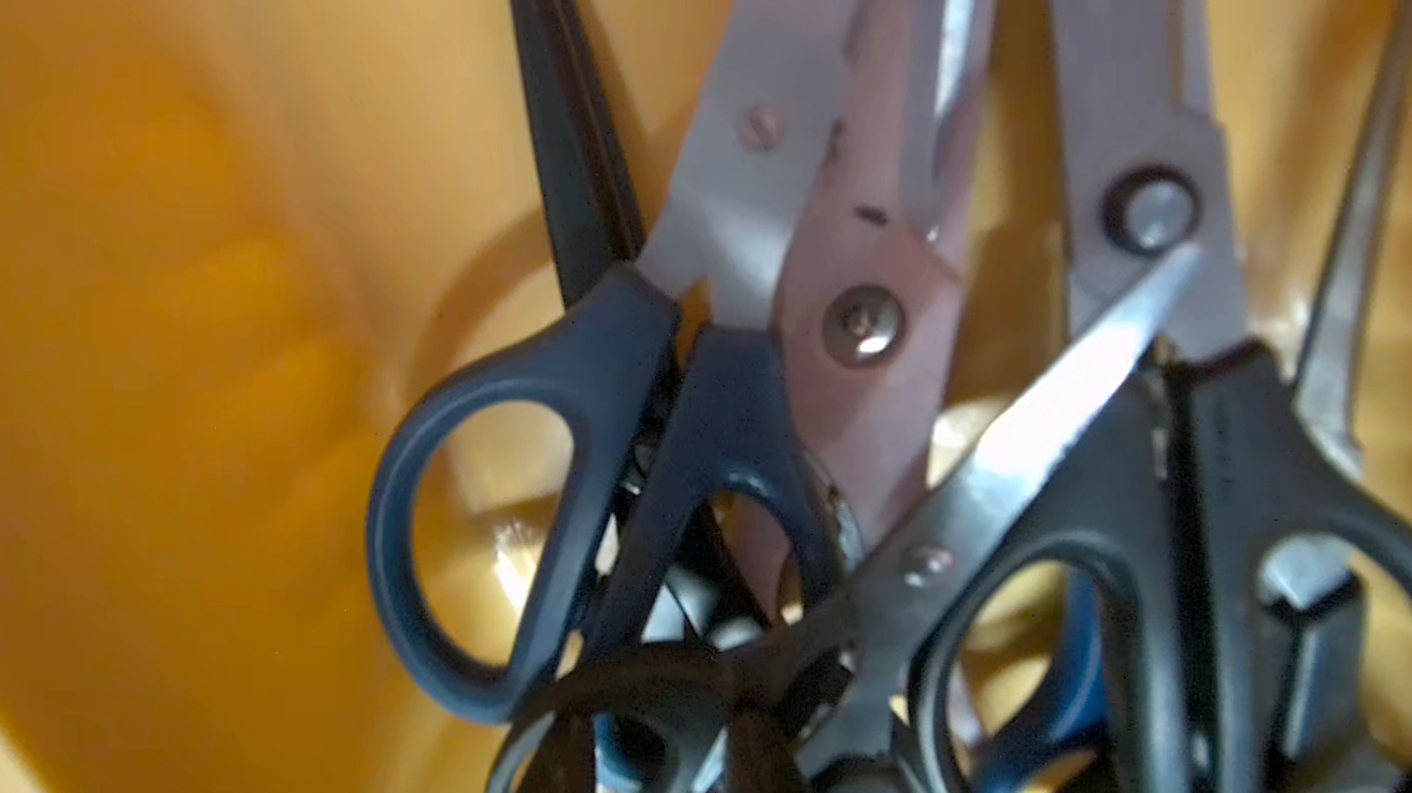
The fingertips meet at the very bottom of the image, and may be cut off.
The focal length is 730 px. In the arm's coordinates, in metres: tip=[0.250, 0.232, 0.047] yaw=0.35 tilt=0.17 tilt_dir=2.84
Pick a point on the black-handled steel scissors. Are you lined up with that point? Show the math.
Black-handled steel scissors: at (1116, 498)
Where the gripper would land: (655, 767)
Error right in the picture: about 0.052 m
Error up in the picture: about 0.037 m
Picture right, in the arm's axes = (cos(yaw), sin(yaw)) = (cos(0.35), sin(0.35)) = (0.939, 0.343)
Picture up, in the arm's axes = (-sin(yaw), cos(yaw)) = (-0.343, 0.939)
Move = error right * picture right + error up * picture up = 0.052 * (0.939, 0.343) + 0.037 * (-0.343, 0.939) = (0.036, 0.053) m
Target = tip + move = (0.250, 0.232) + (0.036, 0.053) = (0.286, 0.285) m
Length of the move = sqrt(0.036^2 + 0.053^2) = 0.064 m
Lined up (within 0.02 m)? 0.064 >= 0.02, so no
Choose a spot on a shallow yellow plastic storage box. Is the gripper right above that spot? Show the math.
Shallow yellow plastic storage box: at (56, 299)
Where the gripper would land: (655, 767)
Error right in the picture: about -0.063 m
Error up in the picture: about 0.059 m
Picture right, in the arm's axes = (cos(yaw), sin(yaw)) = (cos(0.35), sin(0.35)) = (0.939, 0.343)
Picture up, in the arm's axes = (-sin(yaw), cos(yaw)) = (-0.343, 0.939)
Move = error right * picture right + error up * picture up = -0.063 * (0.939, 0.343) + 0.059 * (-0.343, 0.939) = (-0.079, 0.034) m
Target = tip + move = (0.250, 0.232) + (-0.079, 0.034) = (0.171, 0.266) m
Length of the move = sqrt((-0.079)^2 + 0.034^2) = 0.086 m
Lined up (within 0.02 m)? 0.086 >= 0.02, so no
